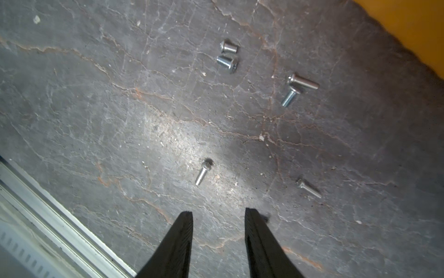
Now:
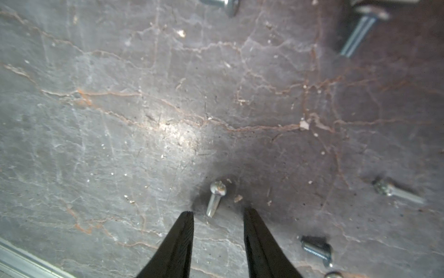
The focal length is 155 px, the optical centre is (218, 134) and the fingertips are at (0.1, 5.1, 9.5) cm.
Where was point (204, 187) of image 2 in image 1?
[197, 165]
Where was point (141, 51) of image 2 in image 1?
[180, 77]
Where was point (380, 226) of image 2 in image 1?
[299, 212]
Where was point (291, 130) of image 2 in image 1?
[254, 139]
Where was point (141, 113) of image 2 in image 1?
[170, 110]
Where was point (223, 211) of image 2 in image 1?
[205, 184]
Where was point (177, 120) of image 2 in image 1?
[190, 119]
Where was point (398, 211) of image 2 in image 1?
[310, 203]
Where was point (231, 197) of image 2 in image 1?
[212, 175]
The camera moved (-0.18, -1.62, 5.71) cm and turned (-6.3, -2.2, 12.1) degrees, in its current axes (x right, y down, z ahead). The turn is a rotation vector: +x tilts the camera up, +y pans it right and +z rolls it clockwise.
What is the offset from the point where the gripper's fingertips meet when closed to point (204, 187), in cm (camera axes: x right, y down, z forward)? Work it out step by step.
Match in image 1: (197, 165)
Lens distortion: small
Without the rotation = (197, 165) rotated by (6.3, 2.2, -12.1) degrees = (208, 151)
Shift in y = 151 - 187 = -36 px
Pixels from centre = 151 - 134 = 17 px
Depth = (focal length × move down - pixels from centre × move ahead) / shift = (155 × (-1.62) - 17 × 5.71) / (-36) = (-251.1 - 97.07) / (-36) = -348.17 / (-36) = 9.7 cm
Right of the camera ≈ -0.9 cm
Down from the camera ≈ 3.0 cm
From the fingertips = (right, down, depth) - fingertips = (-0.9, 3.0, 9.7) - (0.1, 5.1, 9.5) = (-1.0, -2.1, 0.2) cm
Between the fingers? maybe
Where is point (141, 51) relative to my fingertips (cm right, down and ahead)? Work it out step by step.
Match in image 1: (180, 77)
Lens distortion: small
Without the rotation = (180, 77) rotated by (6.3, 2.2, -12.1) degrees = (171, 67)
Shift in x = 171 - 141 = 30 px
Pixels from centre = 171 - 218 = -47 px
Depth = (focal length × move right - pixels from centre × move ahead) / shift = (155 × (-0.18) - (-47) × 5.71) / 30 = (-27.9 - (-268.37)) / 30 = 240.47 / 30 = 8.0 cm
Right of the camera ≈ -4.0 cm
Down from the camera ≈ -4.0 cm
From the fingertips = (right, down, depth) - fingertips = (-4.0, -4.0, 8.0) - (0.1, 5.1, 9.5) = (-4.1, -9.1, -1.5) cm
Between the fingers? no
